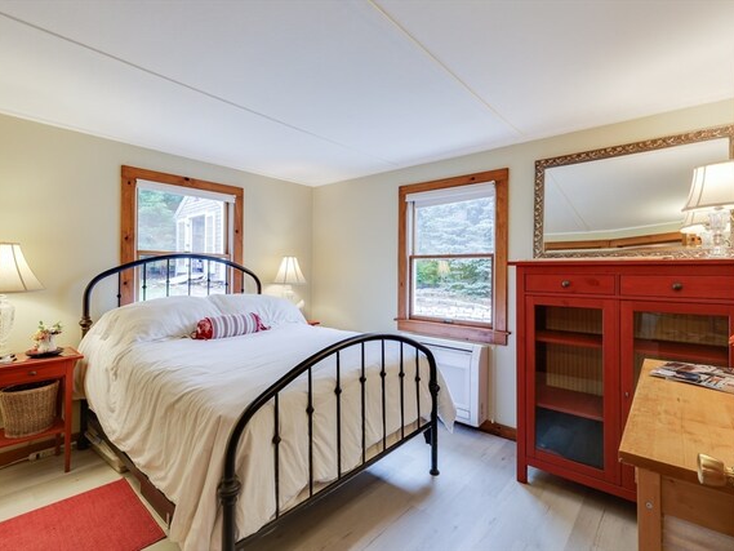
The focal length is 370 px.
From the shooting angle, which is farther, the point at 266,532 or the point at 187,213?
the point at 187,213

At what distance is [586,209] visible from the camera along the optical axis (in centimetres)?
260

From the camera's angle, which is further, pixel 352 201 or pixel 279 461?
pixel 352 201

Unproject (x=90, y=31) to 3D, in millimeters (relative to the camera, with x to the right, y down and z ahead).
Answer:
(-1224, -1082, 1646)

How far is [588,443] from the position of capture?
2121 mm

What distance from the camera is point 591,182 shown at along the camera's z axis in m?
2.59

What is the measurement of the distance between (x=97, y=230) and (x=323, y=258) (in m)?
2.17

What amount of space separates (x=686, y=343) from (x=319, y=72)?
7.77ft

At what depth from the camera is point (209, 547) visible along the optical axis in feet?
4.20

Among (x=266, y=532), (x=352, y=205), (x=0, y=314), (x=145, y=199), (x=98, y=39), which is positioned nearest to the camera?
(x=266, y=532)

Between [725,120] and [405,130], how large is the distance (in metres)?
1.89

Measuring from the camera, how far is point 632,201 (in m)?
2.42

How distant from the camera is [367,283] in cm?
392

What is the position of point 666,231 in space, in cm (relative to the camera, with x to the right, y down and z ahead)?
(184, -27, 228)

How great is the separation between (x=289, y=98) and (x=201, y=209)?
1.74m

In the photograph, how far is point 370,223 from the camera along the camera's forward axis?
3877 mm

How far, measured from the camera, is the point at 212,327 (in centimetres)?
270

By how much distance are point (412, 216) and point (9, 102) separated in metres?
3.02

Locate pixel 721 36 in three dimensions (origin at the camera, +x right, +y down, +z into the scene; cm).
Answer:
(156, -105, 162)

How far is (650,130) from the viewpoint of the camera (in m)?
2.37

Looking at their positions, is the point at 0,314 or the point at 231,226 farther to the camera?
the point at 231,226

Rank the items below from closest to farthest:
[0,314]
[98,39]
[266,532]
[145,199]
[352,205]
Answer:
1. [266,532]
2. [98,39]
3. [0,314]
4. [145,199]
5. [352,205]

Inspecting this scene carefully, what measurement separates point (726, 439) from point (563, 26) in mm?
1606
